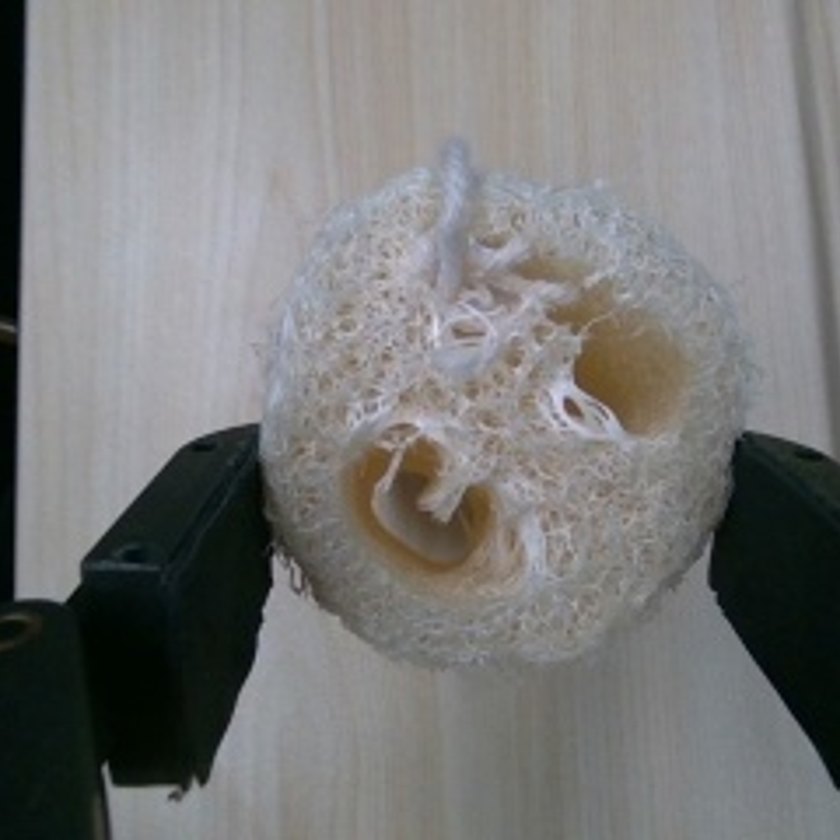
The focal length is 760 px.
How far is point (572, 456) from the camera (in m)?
0.085
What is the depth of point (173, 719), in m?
0.071
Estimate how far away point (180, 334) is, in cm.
19.8
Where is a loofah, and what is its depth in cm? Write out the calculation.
Position in the image: (505, 421)
Edge pixels: (424, 658), (572, 191)
Size in pixels = sqrt((572 - 424)^2 + (658 - 191)^2) = 490 px
Physical size ≈ 5.6 cm
Distance = focal length * physical size / size in pixels = 760 * 5.6 / 490 = 8.7 cm
